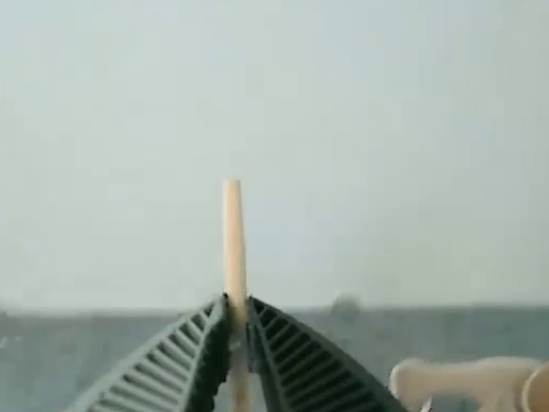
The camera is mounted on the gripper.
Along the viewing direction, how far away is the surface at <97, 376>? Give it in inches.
20.0 inches

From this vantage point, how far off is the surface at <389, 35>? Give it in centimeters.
45.2 centimeters

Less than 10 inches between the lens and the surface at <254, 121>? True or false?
false

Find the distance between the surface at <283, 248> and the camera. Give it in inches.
22.4 inches

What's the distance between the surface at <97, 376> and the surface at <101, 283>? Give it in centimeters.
13.6 centimeters

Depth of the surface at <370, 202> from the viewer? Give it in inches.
20.9 inches

